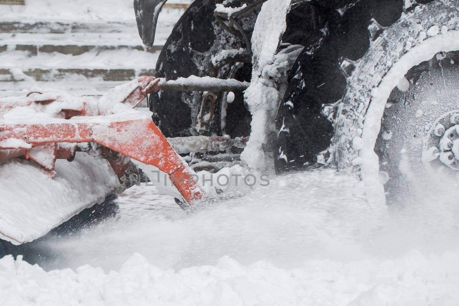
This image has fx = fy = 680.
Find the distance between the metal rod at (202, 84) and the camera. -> 12.4 ft
